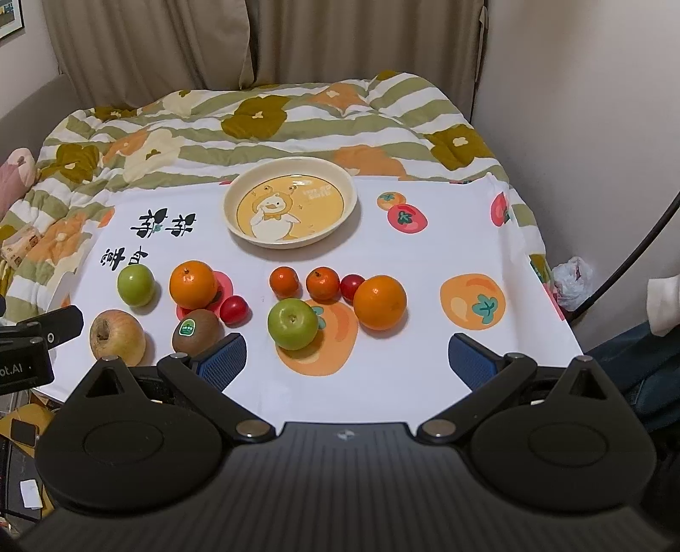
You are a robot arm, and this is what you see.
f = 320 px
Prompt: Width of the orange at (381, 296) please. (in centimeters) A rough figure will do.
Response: around 6 centimeters

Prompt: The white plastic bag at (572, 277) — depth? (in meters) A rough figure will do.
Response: around 0.69 meters

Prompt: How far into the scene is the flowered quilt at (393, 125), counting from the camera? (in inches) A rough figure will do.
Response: around 36 inches

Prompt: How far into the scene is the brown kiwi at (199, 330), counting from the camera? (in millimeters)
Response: around 299 millimeters

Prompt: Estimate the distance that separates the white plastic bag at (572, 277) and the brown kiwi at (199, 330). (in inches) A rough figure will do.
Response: around 34 inches

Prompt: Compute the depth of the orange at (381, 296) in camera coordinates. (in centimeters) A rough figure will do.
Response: around 32 centimeters

